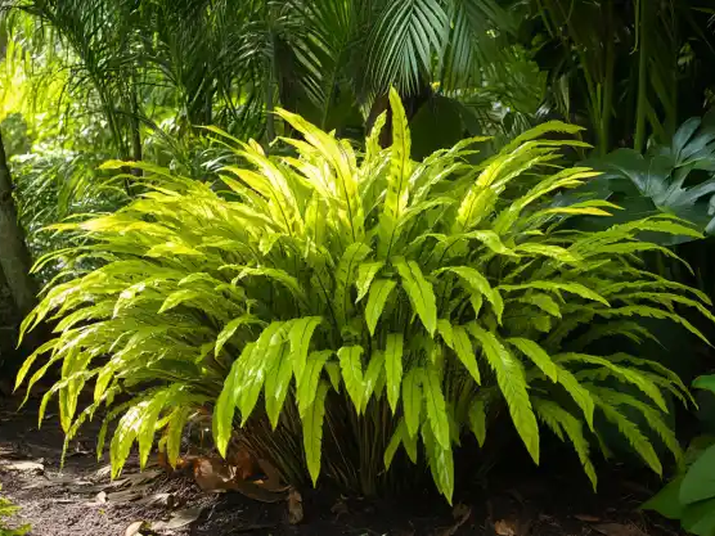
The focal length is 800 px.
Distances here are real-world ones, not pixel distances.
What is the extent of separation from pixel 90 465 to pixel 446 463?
4.84 ft

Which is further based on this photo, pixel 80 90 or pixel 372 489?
pixel 80 90

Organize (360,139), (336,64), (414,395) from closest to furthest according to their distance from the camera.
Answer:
(414,395)
(336,64)
(360,139)

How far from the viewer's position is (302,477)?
2.21 metres

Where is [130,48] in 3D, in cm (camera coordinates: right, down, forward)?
(-126, -122, 445)

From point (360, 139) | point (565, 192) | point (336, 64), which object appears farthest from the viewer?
point (360, 139)

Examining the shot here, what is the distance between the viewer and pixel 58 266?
14.1ft

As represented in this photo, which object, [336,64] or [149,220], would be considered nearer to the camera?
[149,220]

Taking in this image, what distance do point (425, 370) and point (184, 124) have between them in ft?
9.67

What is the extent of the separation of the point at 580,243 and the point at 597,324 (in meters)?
0.30

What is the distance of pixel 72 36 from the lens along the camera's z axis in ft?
13.6

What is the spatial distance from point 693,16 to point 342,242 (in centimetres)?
211

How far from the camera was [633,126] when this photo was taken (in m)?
3.46

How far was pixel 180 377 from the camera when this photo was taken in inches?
88.2

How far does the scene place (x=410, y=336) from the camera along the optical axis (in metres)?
2.00

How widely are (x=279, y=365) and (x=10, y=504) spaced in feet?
3.31

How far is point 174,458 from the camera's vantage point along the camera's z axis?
2255mm

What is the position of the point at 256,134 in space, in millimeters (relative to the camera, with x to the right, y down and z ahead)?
(-538, -714, 4265)

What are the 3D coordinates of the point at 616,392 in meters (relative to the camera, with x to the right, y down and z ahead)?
(0.67, 0.32, 2.06)

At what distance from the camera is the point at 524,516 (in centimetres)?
206

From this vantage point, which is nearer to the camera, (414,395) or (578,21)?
(414,395)

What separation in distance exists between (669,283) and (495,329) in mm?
484

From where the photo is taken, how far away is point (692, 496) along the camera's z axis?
1896 mm
